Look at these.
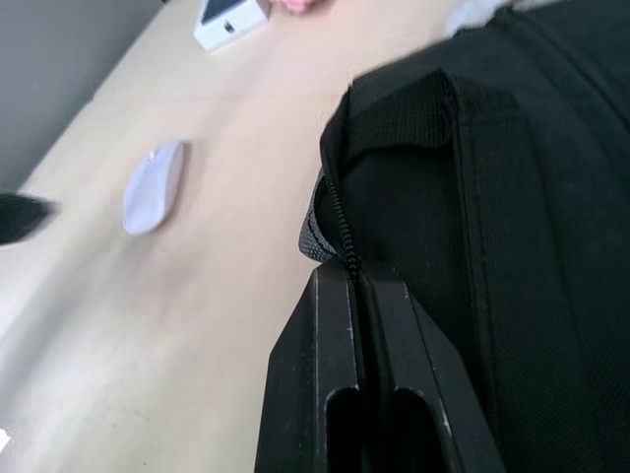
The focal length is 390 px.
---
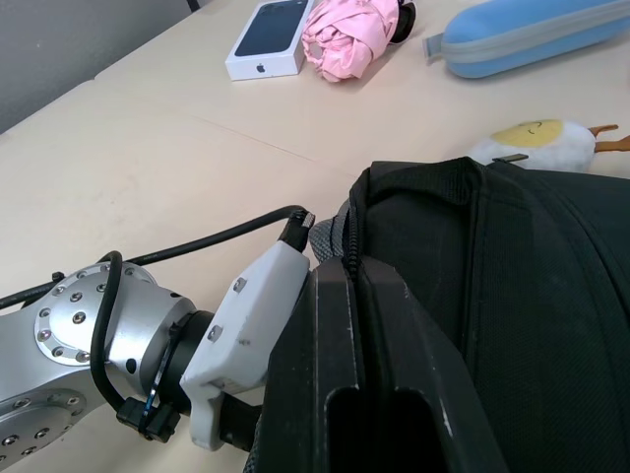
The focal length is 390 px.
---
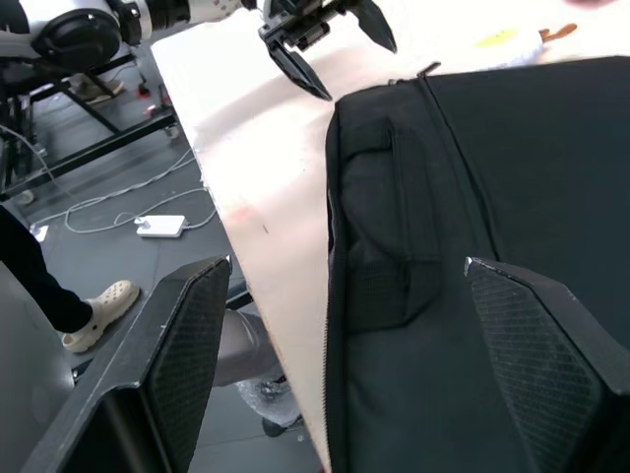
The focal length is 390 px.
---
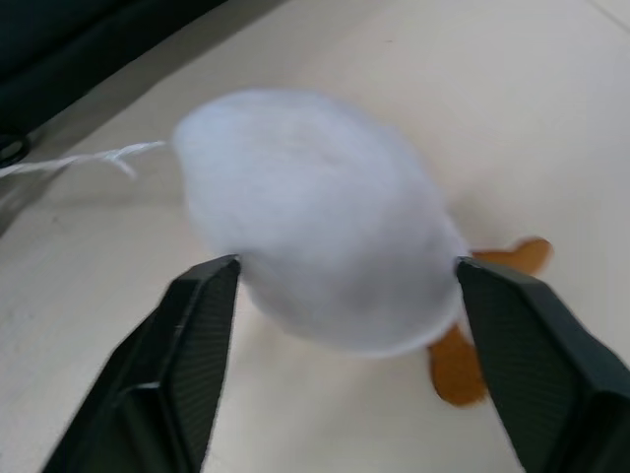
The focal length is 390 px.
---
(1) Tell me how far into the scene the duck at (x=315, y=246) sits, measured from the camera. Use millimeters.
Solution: 91
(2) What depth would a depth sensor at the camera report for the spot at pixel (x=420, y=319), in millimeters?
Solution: 98
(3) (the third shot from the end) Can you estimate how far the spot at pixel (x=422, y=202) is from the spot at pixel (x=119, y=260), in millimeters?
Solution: 148
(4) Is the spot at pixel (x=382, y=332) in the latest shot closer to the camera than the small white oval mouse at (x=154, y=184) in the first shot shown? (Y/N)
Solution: Y.
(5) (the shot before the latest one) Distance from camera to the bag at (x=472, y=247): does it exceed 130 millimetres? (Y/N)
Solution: Y.
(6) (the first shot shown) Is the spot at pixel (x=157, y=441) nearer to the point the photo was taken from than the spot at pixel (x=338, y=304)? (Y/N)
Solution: N.
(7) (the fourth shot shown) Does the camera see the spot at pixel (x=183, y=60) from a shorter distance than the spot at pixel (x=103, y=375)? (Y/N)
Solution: N.
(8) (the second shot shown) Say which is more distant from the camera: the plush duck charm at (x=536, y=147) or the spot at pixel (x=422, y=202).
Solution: plush duck charm at (x=536, y=147)
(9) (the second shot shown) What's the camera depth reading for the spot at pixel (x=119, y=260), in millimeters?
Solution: 191
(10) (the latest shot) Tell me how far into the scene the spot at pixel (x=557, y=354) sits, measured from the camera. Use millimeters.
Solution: 62
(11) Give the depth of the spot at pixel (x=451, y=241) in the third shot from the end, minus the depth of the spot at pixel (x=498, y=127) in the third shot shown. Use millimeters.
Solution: -160
